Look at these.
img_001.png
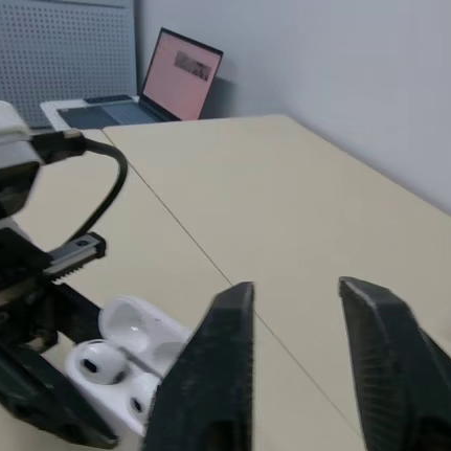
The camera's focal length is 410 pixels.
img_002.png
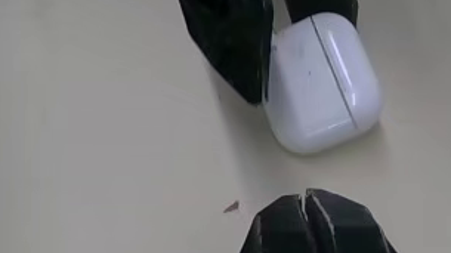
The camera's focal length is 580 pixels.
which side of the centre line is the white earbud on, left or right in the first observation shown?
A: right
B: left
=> B
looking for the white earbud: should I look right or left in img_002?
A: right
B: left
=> A
